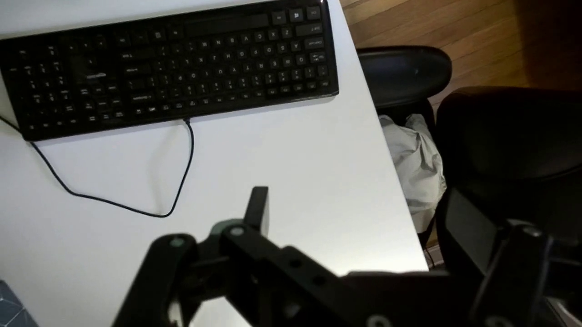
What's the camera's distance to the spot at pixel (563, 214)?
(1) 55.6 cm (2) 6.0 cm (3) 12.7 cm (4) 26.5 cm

1

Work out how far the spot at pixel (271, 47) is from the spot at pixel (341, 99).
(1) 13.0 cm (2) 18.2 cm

1

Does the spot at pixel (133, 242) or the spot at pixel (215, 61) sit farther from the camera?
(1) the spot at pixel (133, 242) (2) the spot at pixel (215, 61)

1

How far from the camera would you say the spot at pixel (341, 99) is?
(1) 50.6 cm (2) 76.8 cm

1

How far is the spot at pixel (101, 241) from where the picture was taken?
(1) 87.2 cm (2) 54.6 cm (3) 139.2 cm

2

